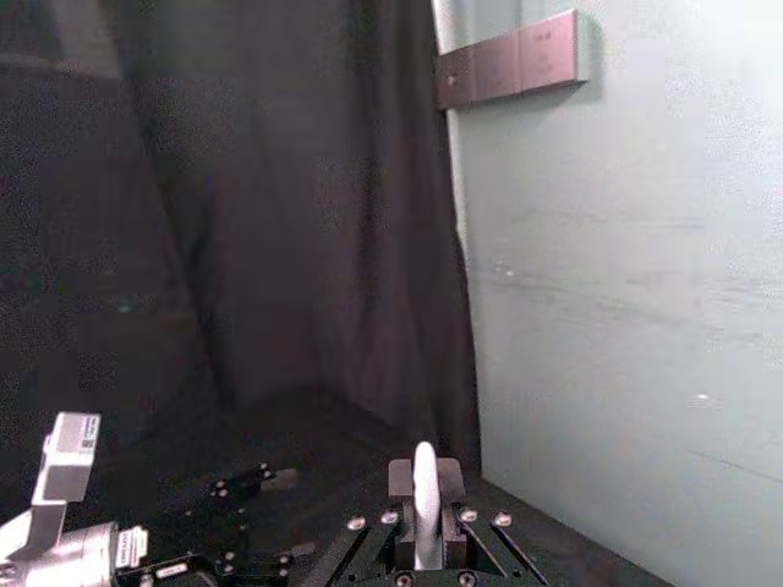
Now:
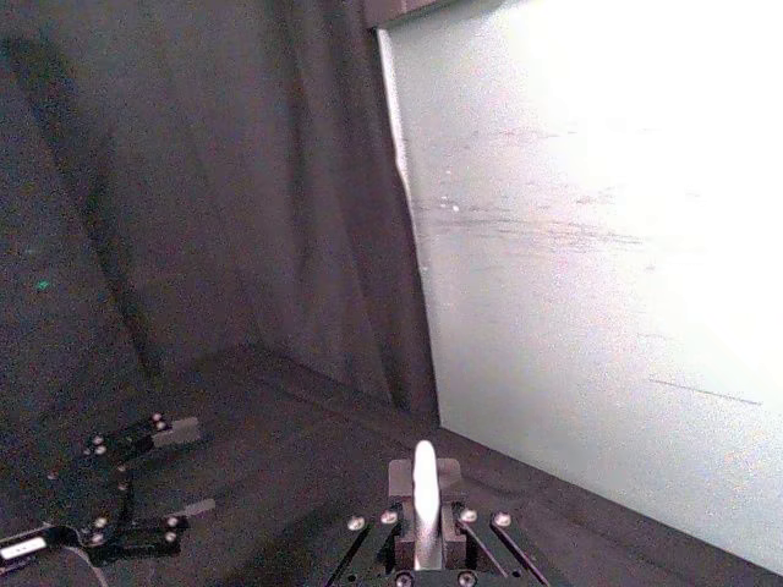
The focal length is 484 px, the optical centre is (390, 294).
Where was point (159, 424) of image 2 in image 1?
[266, 473]
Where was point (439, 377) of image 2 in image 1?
[483, 424]
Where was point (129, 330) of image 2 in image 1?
[212, 365]
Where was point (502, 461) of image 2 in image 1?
[546, 521]
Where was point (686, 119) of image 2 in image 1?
[731, 220]
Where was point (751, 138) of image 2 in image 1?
out of view
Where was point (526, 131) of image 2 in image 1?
[581, 213]
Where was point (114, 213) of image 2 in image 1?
[210, 263]
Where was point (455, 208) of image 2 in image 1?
[509, 272]
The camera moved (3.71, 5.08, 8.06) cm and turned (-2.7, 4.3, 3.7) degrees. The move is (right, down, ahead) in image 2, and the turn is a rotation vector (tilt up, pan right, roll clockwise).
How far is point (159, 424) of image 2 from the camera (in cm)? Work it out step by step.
Same point in image 1: (266, 473)
Lens distortion: small
Without the rotation = (266, 473) rotated by (2.7, -4.3, -3.7) degrees = (240, 460)
Shift in x = 240 - 159 = 81 px
Pixels from centre = 240 - 390 = -150 px
Depth = (focal length * move right - pixels from centre * move ahead) / shift = (484 * 3.71 - (-150) * 8.06) / 81 = (1795.64 - (-1209)) / 81 = 3004.64 / 81 = 37.1 cm
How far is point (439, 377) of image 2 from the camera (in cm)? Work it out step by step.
Same point in image 1: (483, 424)
Lens distortion: small
Without the rotation = (483, 424) rotated by (2.7, -4.3, -3.7) degrees = (452, 394)
Shift in y = 394 - 377 = 17 px
Pixels from centre = 394 - 294 = 100 px
Depth = (focal length * move down - pixels from centre * move ahead) / shift = (484 * 5.08 - 100 * 8.06) / 17 = (2458.72 - 806) / 17 = 1652.72 / 17 = 97.2 cm
